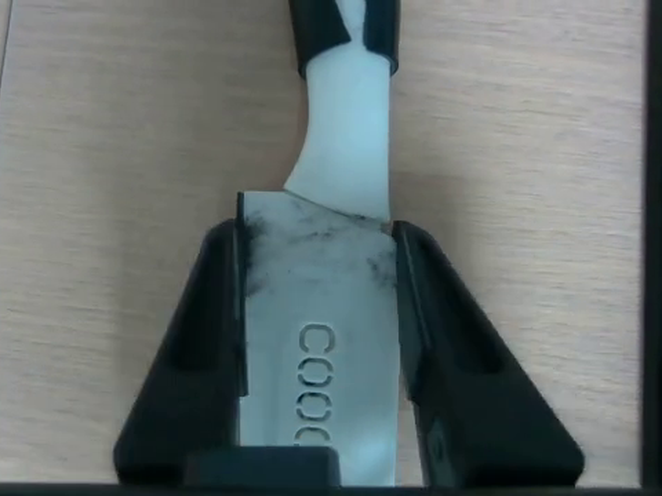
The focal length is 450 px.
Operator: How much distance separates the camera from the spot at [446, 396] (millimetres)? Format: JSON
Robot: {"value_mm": 84}
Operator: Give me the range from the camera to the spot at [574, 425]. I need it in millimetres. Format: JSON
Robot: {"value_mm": 147}
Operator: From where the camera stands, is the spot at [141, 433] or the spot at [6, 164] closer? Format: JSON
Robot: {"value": "spot at [141, 433]"}
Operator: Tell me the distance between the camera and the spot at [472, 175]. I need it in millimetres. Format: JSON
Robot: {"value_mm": 149}
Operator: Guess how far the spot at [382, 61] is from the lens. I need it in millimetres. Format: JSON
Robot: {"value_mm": 134}
